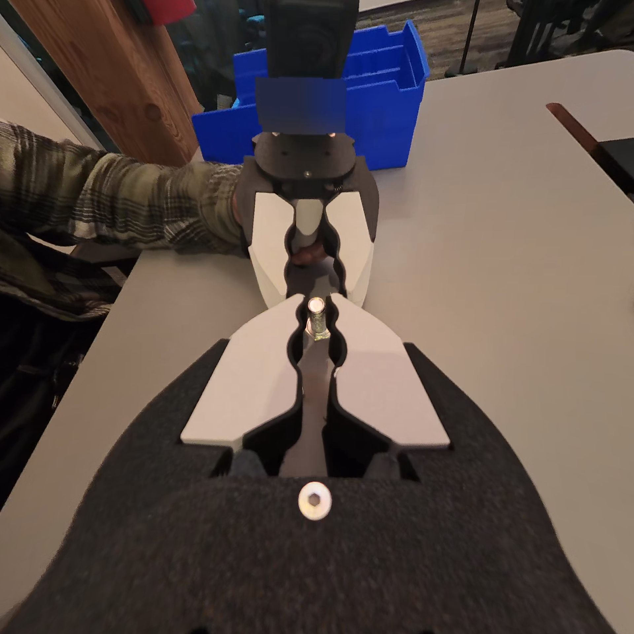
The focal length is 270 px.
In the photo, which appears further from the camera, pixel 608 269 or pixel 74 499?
pixel 608 269

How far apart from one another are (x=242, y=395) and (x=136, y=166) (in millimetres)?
370

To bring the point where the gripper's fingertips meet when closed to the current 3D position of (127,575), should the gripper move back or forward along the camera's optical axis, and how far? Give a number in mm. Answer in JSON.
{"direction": "back", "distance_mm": 103}

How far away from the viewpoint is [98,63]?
516 mm

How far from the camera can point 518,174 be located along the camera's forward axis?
1.078ft

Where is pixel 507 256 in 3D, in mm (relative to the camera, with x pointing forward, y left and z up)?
(268, -192, 61)

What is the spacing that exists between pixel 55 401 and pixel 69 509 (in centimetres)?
15.1

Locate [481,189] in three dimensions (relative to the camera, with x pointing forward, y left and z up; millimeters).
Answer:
(325, -201, 155)

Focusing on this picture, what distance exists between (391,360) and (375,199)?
0.459 ft

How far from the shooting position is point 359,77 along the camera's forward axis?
1.427 feet

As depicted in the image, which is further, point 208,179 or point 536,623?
point 208,179

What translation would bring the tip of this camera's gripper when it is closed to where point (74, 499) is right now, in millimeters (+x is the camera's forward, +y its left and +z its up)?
(66, 191, -153)

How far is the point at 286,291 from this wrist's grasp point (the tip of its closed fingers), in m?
0.027

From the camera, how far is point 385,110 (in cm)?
30.7

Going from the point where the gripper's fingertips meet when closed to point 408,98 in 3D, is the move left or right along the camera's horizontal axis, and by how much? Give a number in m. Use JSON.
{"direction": "right", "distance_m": 0.102}

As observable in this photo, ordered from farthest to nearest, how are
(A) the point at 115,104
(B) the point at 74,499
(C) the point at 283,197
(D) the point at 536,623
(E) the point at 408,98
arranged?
(A) the point at 115,104 → (E) the point at 408,98 → (B) the point at 74,499 → (C) the point at 283,197 → (D) the point at 536,623

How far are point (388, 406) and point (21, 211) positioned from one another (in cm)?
46.2

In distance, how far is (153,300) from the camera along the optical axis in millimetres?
312

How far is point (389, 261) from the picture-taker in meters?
0.289

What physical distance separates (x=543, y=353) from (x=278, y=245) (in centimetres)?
22.3

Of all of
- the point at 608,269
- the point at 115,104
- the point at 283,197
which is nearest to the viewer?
the point at 283,197

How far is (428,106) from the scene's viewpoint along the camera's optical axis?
1.481ft

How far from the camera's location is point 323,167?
0.605 feet

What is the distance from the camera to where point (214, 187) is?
279mm

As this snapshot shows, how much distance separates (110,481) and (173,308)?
27.7 centimetres

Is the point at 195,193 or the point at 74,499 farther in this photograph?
the point at 195,193

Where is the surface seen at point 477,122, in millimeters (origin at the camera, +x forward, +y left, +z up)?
(403, -243, 295)
